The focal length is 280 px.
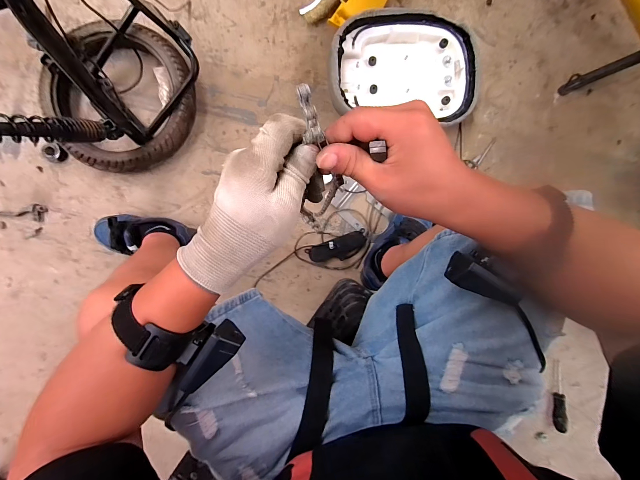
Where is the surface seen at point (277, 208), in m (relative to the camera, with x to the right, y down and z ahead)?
(-0.033, -0.024, 0.212)

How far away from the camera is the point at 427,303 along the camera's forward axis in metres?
0.38

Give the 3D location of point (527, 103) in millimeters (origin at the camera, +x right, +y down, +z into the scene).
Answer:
(628, -413, 848)

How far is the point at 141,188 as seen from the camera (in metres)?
0.79

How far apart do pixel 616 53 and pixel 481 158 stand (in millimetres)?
593

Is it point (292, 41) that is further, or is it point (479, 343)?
point (292, 41)

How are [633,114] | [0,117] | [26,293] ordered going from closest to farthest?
[0,117]
[26,293]
[633,114]

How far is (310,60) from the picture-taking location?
791mm

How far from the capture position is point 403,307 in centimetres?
40.6

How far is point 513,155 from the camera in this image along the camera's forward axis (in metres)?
0.88

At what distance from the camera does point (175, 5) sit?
2.546ft

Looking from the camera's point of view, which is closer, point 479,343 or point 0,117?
point 479,343

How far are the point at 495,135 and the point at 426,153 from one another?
846 mm

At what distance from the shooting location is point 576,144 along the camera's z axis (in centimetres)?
91.0

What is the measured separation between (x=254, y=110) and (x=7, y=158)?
70.0 cm

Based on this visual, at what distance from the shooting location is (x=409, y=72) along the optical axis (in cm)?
73.5

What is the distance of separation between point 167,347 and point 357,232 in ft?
2.02

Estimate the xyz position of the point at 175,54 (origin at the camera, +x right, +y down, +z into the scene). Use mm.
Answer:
(-374, -482, 726)

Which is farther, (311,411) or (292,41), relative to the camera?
(292,41)

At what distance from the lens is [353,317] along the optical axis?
618mm

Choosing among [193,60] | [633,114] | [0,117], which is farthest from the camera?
[633,114]

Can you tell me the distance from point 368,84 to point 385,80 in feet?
0.15

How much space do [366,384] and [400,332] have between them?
0.292 feet
